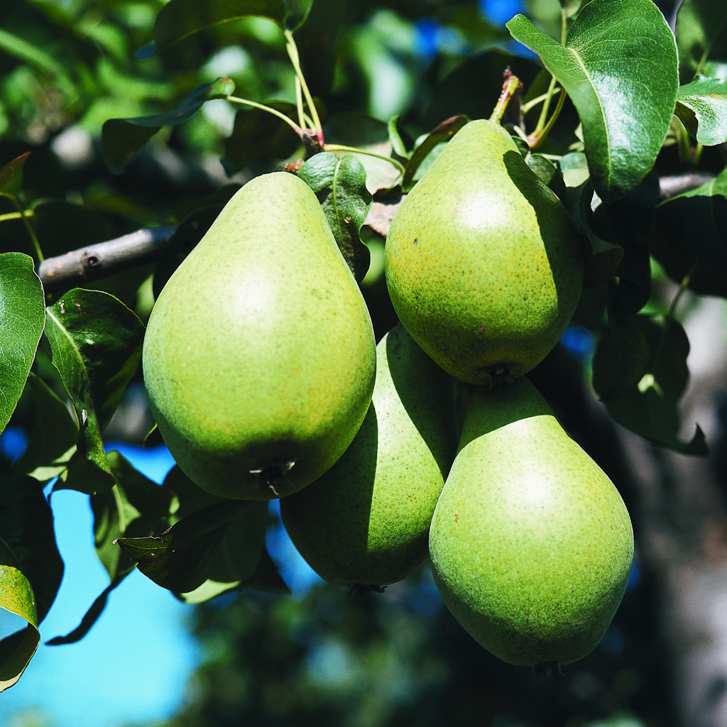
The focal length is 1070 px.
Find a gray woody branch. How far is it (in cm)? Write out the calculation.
Position in the image: (155, 243)
Edge pixels: (38, 274), (710, 177)
Span in pixels = √((710 - 38)² + (274 - 177)²) = 679 px
Actual span ≈ 25.1 cm
Distance = focal length · actual span / span in pixels = 1070 · 25.1 / 679 = 39.6 cm
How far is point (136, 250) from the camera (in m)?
0.40
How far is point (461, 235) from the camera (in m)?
0.31
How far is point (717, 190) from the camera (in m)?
0.38
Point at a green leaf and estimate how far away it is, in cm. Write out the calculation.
Position in the image: (94, 365)
Edge pixels: (92, 291), (95, 490)
Span in pixels = √((95 - 92)² + (490 - 291)²) = 199 px
Actual span ≈ 6.6 cm
Distance = focal length · actual span / span in pixels = 1070 · 6.6 / 199 = 35.5 cm
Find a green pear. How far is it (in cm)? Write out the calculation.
Position in the image: (260, 346)
Edge pixels: (245, 498), (280, 172)
Span in pixels = √((280 - 245)² + (498 - 172)²) = 328 px
Actual span ≈ 9.2 cm
Distance = focal length · actual span / span in pixels = 1070 · 9.2 / 328 = 30.0 cm
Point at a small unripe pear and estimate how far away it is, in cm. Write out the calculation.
Position in the image: (529, 535)
Edge pixels: (503, 387), (551, 668)
Span in pixels = √((551 - 503)² + (668 - 387)²) = 285 px
Actual span ≈ 8.4 cm
Distance = focal length · actual span / span in pixels = 1070 · 8.4 / 285 = 31.5 cm
